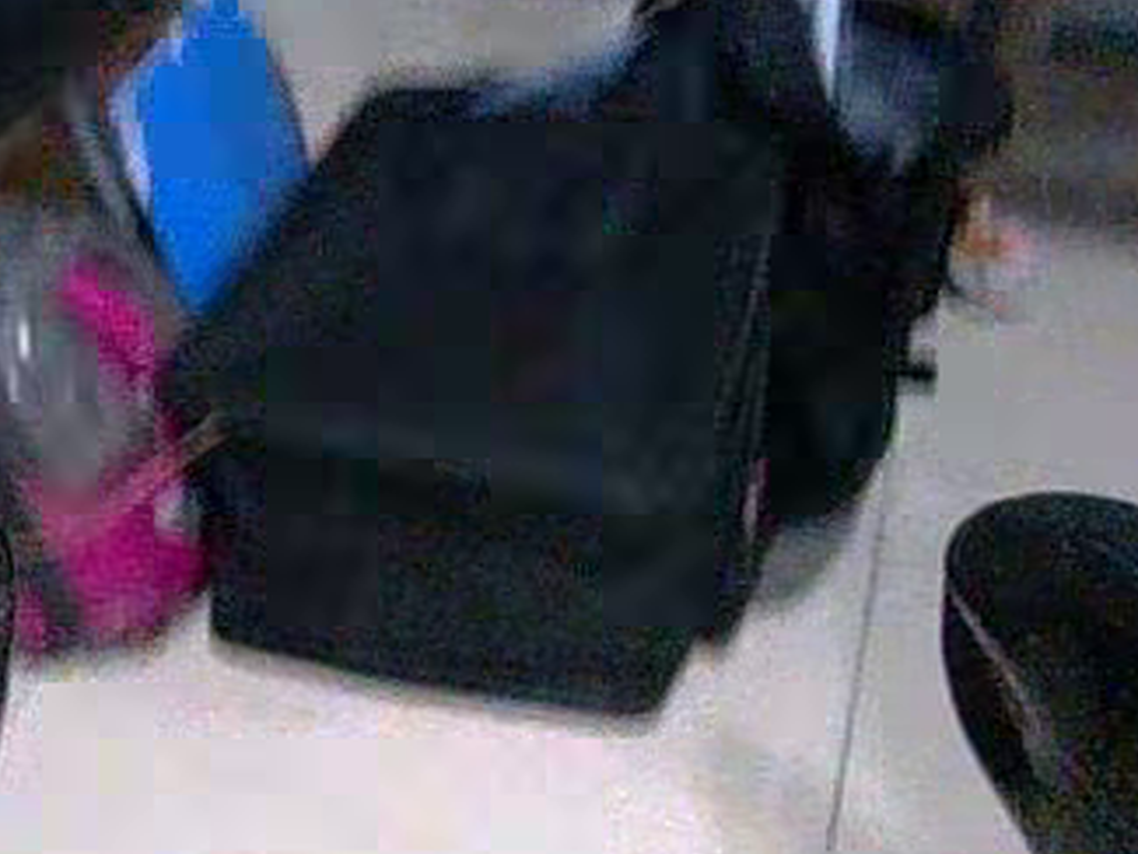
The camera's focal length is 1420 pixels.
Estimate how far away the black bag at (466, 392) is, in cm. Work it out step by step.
Actual span ~ 36.3 cm
Edges: (180, 357), (756, 429)
Apparent span = sqrt((756 - 180)**2 + (429 - 357)**2) = 580 px
Depth = focal length * actual span / apparent span = 1420 * 36.3 / 580 = 88.9 cm
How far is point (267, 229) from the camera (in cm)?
101.4
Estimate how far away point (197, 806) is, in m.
0.901
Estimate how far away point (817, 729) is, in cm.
93.3
